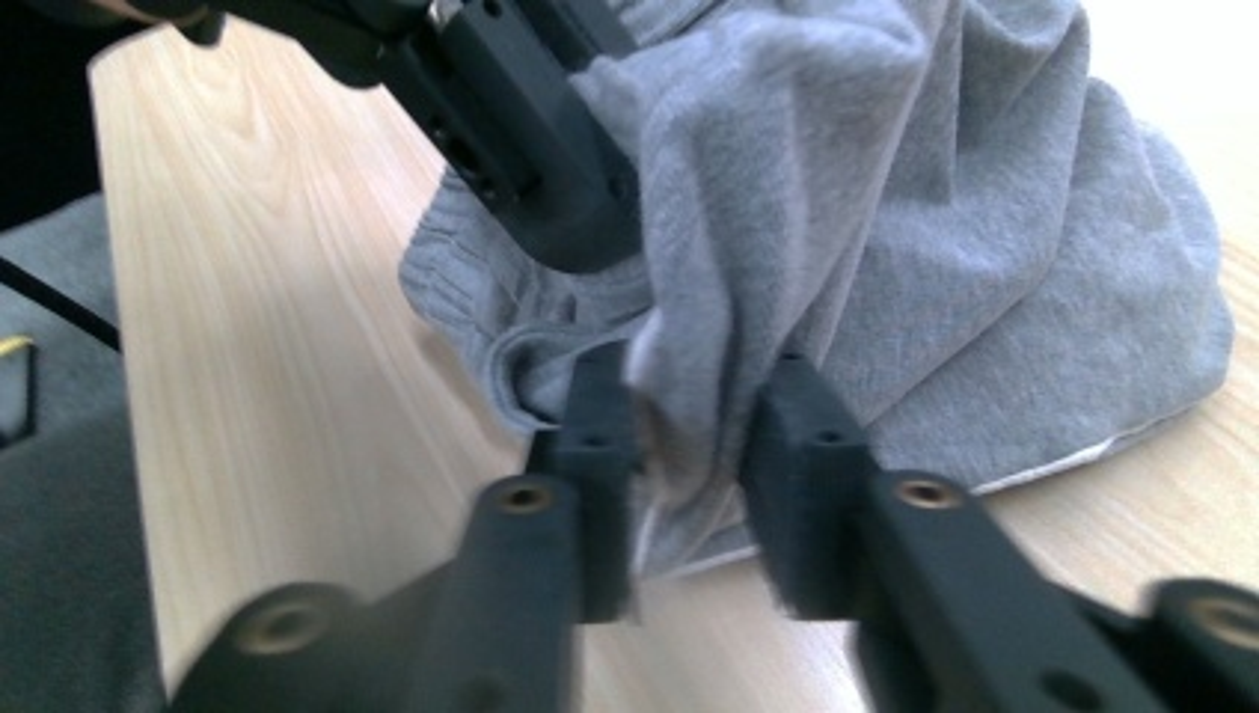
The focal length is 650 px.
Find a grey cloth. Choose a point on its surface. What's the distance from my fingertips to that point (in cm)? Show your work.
Where the fingertips would meet: pixel (679, 393), depth: about 11.2 cm
Grey cloth: pixel (924, 218), depth: about 14.4 cm
Ahead = object depth - fingertip depth = 14.4 - 11.2 = 3.2 cm
Right of the fingertips: about 5.8 cm
Down from the fingertips: about -3.7 cm
Total distance = sqrt(ahead^2 + right^2 + down^2) = sqrt(3.2^2 + 5.8^2 + (-3.7)^2) = 7.6 cm
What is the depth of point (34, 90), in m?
1.025
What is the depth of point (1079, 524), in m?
0.155
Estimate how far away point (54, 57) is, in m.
1.001
